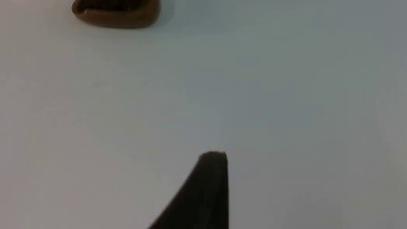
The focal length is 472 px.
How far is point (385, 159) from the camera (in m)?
0.422
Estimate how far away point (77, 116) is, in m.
0.459
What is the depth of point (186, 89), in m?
0.477
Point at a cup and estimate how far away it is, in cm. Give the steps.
Pixel: (117, 1)
Edge pixels: (74, 0), (159, 0)
Size in the image = 159 - 74 = 85 px
Actual size: about 9.2 cm
Depth = focal length * actual size / size in the image = 472 * 9.2 / 85 = 51.1 cm
